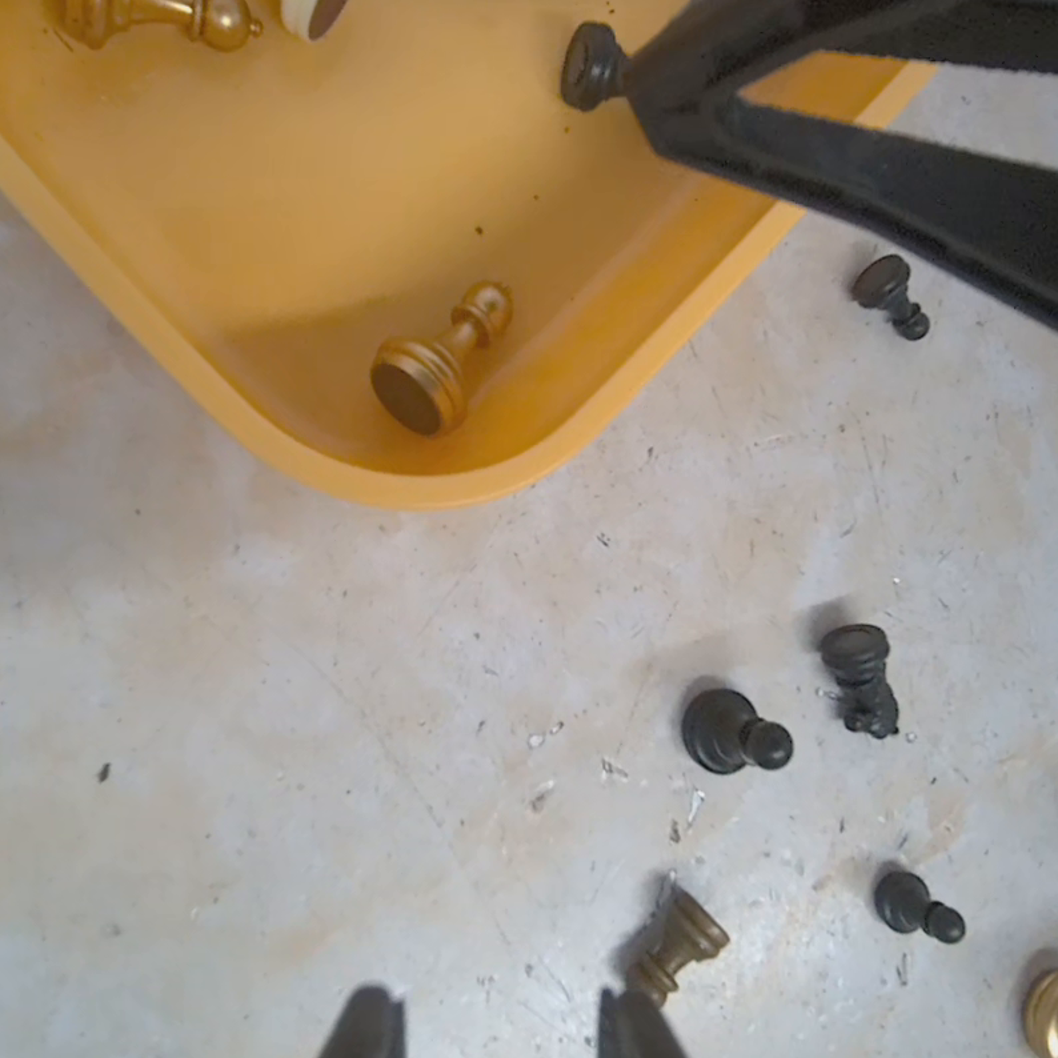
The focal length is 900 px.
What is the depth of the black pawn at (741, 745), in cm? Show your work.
Physical size ≈ 2.7 cm
Edges: (689, 703), (771, 769)
Size in pixels = √((771 - 689)² + (769 - 703)²) = 105 px
Depth = focal length · physical size / size in pixels = 900 · 2.7 / 105 = 23.1 cm
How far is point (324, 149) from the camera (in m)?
0.22
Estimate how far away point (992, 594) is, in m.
0.26
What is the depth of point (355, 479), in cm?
15.6
